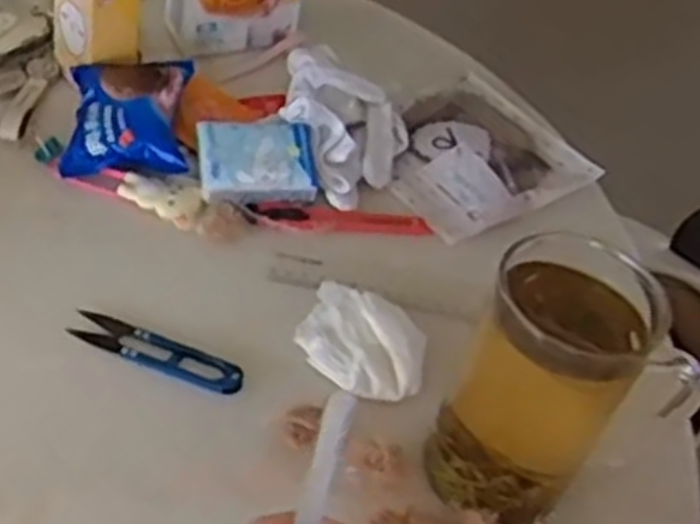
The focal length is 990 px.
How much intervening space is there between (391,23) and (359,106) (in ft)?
0.50

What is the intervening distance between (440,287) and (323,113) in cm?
13.7

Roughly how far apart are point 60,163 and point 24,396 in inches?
7.00

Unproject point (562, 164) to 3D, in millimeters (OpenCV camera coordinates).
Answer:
(138, -67, 701)

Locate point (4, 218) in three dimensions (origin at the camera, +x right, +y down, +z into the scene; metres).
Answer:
(-0.212, -0.027, 0.584)

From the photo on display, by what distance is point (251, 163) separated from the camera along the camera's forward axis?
622 millimetres

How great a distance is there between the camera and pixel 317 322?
1.883ft

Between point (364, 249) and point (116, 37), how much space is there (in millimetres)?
228

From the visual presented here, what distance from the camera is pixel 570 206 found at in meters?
0.70

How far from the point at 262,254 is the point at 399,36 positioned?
27.9 cm

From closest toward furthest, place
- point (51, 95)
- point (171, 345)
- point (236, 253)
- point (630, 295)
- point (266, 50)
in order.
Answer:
point (630, 295)
point (171, 345)
point (236, 253)
point (51, 95)
point (266, 50)

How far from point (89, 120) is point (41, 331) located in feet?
0.52

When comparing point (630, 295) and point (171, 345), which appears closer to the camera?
point (630, 295)

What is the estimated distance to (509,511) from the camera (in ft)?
1.62

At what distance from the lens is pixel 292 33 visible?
2.498 ft

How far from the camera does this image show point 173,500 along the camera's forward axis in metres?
0.48

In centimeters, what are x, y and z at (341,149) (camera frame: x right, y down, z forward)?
(-0.8, -7.4, 65.3)

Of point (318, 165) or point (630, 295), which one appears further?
point (318, 165)

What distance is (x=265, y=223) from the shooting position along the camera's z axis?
62.1cm

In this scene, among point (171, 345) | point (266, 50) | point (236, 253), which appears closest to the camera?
point (171, 345)

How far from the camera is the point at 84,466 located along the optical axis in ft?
1.59

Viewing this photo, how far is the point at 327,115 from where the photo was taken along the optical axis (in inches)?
25.70
